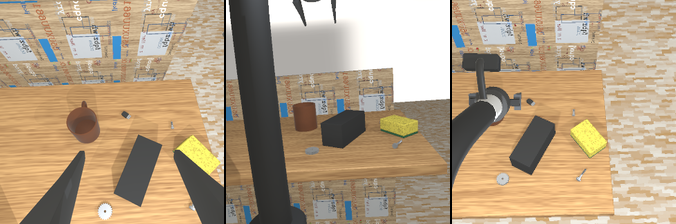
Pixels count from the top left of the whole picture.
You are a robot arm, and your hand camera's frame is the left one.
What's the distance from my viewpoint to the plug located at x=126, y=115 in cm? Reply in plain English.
Roughly 51.5 cm.
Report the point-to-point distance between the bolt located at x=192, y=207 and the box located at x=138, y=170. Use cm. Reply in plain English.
Roughly 17.4 cm.
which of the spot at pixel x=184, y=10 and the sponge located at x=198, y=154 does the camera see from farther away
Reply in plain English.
The spot at pixel x=184, y=10 is more distant.
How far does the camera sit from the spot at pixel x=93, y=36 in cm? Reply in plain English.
The camera is 64.7 cm from the spot at pixel x=93, y=36.
